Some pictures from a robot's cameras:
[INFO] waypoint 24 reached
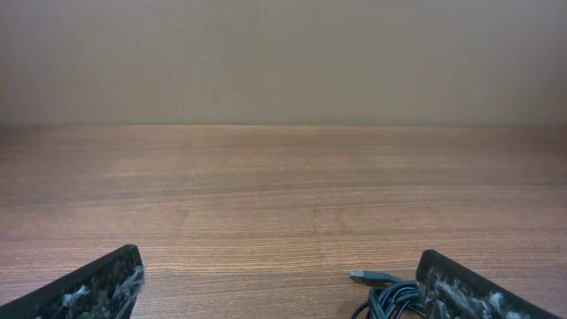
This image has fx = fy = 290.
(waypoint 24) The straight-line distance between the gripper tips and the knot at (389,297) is 215 mm.
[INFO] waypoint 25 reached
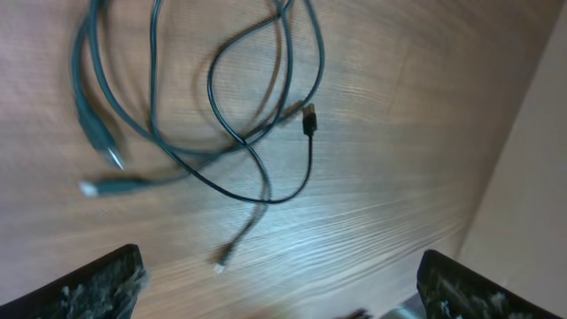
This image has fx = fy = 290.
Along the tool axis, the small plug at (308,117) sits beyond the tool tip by 191 mm.
